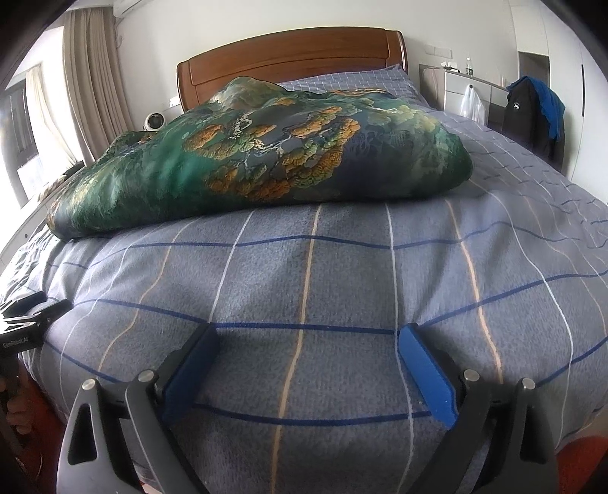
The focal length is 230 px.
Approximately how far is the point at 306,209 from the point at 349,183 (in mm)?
33

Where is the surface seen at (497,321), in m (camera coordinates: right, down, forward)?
(0.085, 0.026, 0.076)

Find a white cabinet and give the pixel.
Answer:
[455,83]

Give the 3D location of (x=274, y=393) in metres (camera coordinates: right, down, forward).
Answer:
(-0.012, 0.048, 0.076)

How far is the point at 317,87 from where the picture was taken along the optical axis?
117.3cm

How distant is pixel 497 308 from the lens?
80 millimetres

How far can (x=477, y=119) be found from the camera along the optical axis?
1.027 meters

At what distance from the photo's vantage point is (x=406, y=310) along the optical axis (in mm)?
96

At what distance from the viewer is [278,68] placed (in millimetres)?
1273

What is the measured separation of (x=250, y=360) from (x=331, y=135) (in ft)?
0.453

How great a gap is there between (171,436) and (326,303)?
0.079 m

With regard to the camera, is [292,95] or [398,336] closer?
[398,336]

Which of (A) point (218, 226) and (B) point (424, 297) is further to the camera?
(A) point (218, 226)

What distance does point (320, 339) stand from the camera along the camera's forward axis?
0.296ft

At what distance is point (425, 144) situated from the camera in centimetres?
13.4

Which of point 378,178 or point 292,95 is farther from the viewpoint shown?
point 292,95

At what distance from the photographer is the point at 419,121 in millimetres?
143

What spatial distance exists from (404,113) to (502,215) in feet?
0.365
